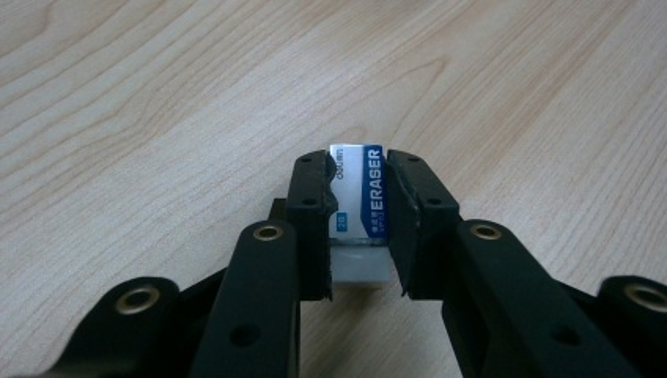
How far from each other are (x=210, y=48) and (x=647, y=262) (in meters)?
0.173

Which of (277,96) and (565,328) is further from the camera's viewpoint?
(277,96)

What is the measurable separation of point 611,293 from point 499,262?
2.0cm

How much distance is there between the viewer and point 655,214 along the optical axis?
0.117 meters

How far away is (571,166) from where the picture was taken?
0.123 metres

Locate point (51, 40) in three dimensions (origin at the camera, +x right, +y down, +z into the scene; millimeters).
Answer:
(-111, -59, 134)

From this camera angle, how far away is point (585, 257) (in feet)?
0.359

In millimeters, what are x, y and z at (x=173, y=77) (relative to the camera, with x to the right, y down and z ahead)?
(-61, -42, 129)

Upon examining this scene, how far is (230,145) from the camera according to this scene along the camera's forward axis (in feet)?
0.390

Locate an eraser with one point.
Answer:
[357,207]

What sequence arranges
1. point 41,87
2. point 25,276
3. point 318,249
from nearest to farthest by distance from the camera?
point 318,249 → point 25,276 → point 41,87

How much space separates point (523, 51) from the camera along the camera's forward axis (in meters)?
0.144

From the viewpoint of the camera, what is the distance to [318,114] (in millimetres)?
126

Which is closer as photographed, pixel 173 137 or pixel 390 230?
pixel 390 230

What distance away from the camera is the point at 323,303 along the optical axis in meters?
0.099

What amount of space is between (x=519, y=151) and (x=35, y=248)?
162 millimetres

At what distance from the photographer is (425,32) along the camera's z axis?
5.70 inches

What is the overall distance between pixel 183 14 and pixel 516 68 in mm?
140
